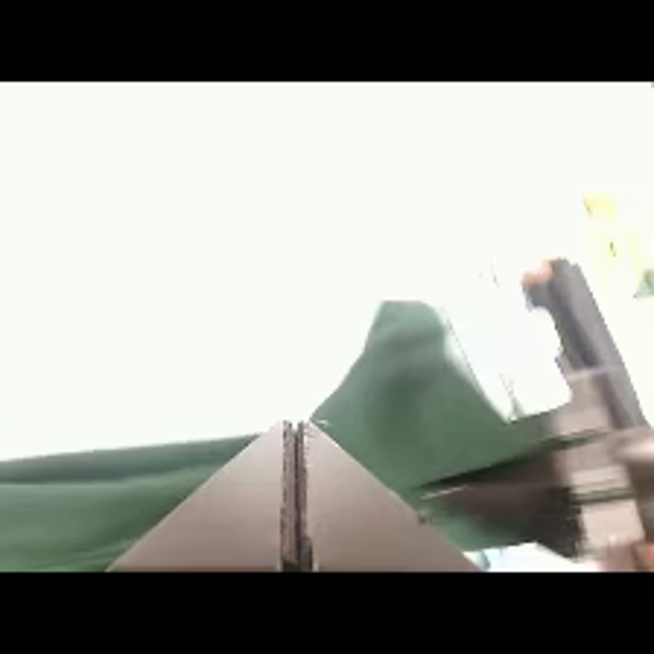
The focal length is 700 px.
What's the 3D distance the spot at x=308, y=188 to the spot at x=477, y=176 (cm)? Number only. 42.8
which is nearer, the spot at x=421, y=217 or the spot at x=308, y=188 spot at x=308, y=188
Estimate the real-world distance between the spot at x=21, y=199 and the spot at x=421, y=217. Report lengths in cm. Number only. 54.3
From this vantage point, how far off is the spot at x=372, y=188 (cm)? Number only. 82.2
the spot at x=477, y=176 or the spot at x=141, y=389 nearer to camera spot at x=141, y=389
